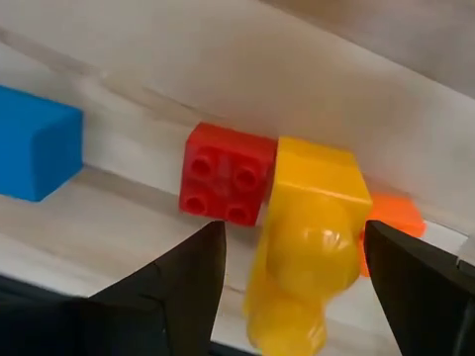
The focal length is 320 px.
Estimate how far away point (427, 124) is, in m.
0.127
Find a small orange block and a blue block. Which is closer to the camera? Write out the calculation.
Small orange block: pixel (395, 212), depth ≈ 13.2 cm
Blue block: pixel (12, 130), depth ≈ 10.7 cm
Compare the depths: 10.7 < 13.2
Closer to the camera: blue block
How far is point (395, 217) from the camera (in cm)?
12.9
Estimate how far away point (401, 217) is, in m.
0.130
